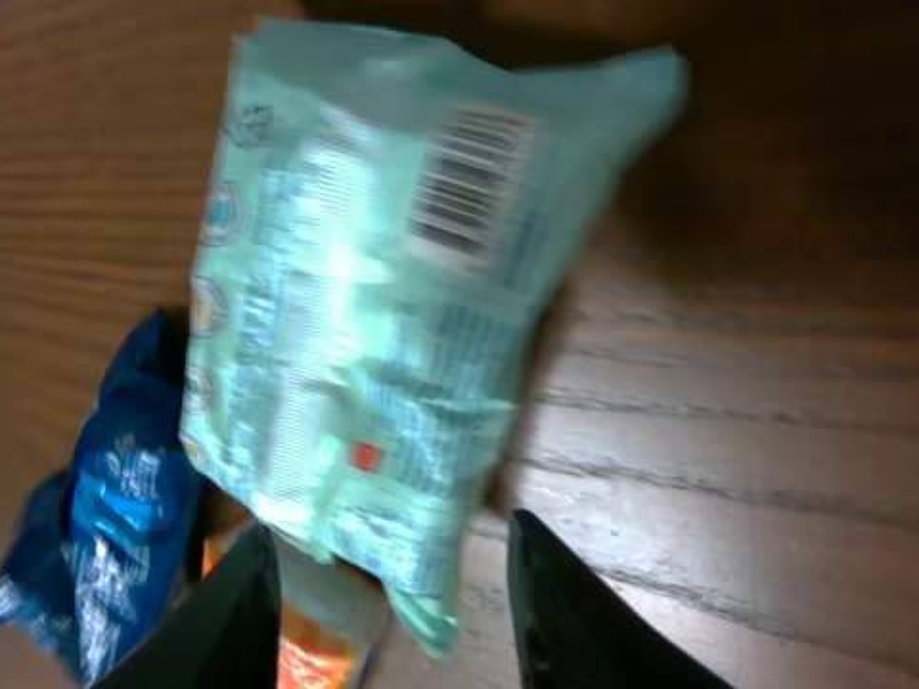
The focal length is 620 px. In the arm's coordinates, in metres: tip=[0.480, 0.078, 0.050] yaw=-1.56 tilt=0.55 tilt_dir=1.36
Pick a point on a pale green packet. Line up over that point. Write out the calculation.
Pale green packet: at (422, 165)
Going straight down, the gripper lands at: (448, 489)
Offset right in the picture ≈ -0.006 m
Offset up in the picture ≈ 0.059 m
Picture right, in the arm's axes = (cos(yaw), sin(yaw)) = (cos(-1.56), sin(-1.56)) = (0.011, -1.000)
Picture up, in the arm's axes = (-sin(yaw), cos(yaw)) = (1.000, 0.011)
Move = offset right × picture right + offset up × picture up = -0.006 × (0.011, -1.000) + 0.059 × (1.000, 0.011) = (0.059, 0.007) m
Target = tip + move = (0.480, 0.078) + (0.059, 0.007) = (0.539, 0.085) m
Distance to move = √(0.059² + 0.007²) = 0.059 m
Already lined up (within 0.02 m)? 0.059 ≥ 0.02, so no
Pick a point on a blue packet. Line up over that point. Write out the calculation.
Blue packet: at (81, 590)
Going straight down, the gripper lands at: (448, 489)
Offset right in the picture ≈ -0.112 m
Offset up in the picture ≈ -0.065 m
Picture right, in the arm's axes = (cos(yaw), sin(yaw)) = (cos(-1.56), sin(-1.56)) = (0.011, -1.000)
Picture up, in the arm's axes = (-sin(yaw), cos(yaw)) = (1.000, 0.011)
Move = offset right × picture right + offset up × picture up = -0.112 × (0.011, -1.000) + (-0.065) × (1.000, 0.011) = (-0.066, 0.111) m
Target = tip + move = (0.480, 0.078) + (-0.066, 0.111) = (0.414, 0.189) m
Distance to move = √((-0.066)² + 0.111²) = 0.129 m
Already lined up (within 0.02 m)? 0.129 ≥ 0.02, so no
